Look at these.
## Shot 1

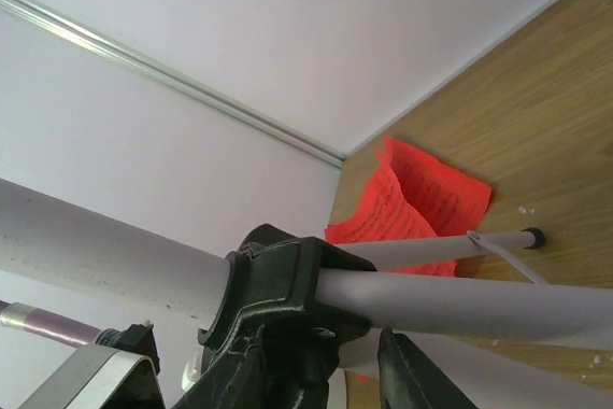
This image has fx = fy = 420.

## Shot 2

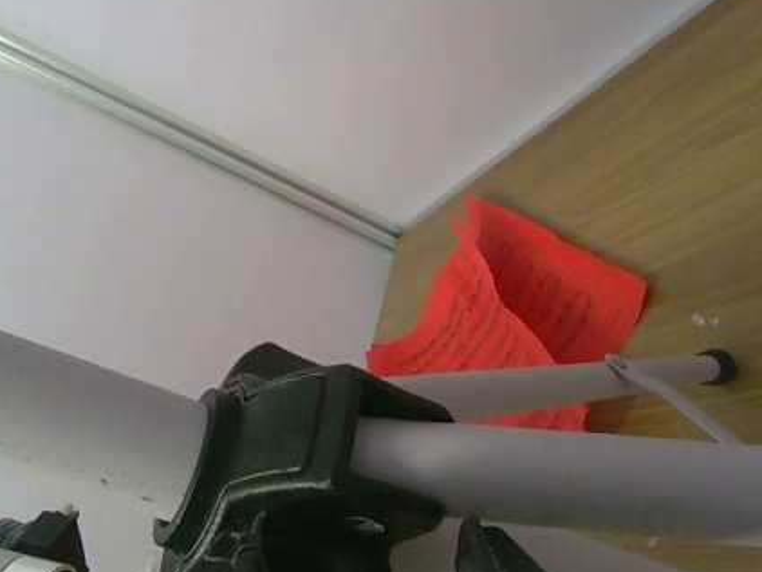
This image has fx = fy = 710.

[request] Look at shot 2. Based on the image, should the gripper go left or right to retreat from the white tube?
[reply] left
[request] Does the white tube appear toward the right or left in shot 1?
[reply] right
